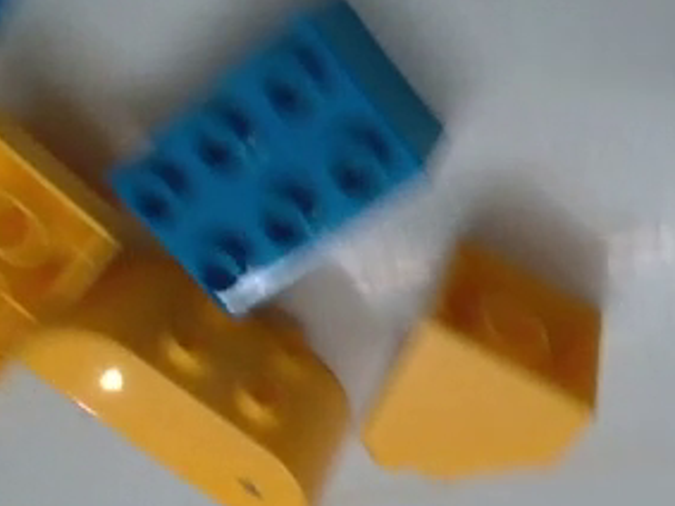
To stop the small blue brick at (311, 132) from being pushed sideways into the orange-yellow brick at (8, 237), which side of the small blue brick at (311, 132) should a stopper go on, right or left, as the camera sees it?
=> left
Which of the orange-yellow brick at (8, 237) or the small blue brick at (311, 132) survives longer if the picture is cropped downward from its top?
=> the orange-yellow brick
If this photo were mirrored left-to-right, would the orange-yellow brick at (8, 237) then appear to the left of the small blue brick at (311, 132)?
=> no
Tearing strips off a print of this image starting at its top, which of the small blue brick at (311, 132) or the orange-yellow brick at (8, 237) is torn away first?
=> the small blue brick
